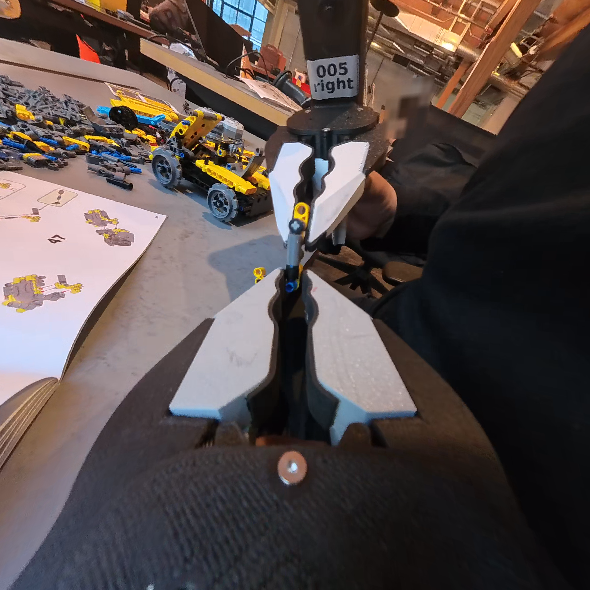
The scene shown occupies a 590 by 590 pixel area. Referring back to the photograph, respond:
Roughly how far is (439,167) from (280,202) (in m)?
1.167

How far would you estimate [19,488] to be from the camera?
0.293 ft

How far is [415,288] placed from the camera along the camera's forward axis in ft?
0.776

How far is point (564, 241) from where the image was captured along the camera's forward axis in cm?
14.6

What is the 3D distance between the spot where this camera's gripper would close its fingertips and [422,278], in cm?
14.9

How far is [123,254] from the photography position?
18.5 centimetres

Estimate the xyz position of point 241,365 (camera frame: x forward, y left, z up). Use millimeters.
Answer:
(76, 17, -22)

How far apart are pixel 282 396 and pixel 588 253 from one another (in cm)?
18.8

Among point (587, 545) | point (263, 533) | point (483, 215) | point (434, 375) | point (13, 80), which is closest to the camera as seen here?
point (263, 533)

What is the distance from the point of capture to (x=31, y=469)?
9.4cm

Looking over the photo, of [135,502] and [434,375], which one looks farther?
[434,375]

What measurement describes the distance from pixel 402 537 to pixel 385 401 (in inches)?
1.11

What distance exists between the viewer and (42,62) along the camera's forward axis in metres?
0.468

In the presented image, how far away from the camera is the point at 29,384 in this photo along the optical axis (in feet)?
0.315

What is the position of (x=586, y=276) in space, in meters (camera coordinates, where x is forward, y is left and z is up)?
(0.132, -0.155, 0.010)

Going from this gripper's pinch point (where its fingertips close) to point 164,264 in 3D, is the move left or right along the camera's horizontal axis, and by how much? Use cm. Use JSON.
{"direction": "left", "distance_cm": 10.5}

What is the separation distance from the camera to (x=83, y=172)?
0.251 m

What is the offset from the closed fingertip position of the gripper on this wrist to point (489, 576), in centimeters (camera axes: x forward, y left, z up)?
(-11.4, -3.0, -5.8)

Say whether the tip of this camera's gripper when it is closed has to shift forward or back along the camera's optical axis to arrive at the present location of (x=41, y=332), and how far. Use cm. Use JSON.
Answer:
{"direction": "back", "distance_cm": 3.4}

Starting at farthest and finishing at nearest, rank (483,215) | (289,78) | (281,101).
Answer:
1. (289,78)
2. (281,101)
3. (483,215)

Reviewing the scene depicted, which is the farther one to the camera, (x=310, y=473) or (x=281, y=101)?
(x=281, y=101)

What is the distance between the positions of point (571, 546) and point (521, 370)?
7.4 centimetres

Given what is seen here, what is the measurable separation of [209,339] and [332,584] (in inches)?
2.60

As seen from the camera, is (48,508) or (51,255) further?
(51,255)

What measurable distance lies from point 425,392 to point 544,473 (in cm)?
11.0

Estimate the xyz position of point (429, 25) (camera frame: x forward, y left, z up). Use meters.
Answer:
(4.664, -2.539, 5.081)

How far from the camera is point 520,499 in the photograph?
120 millimetres
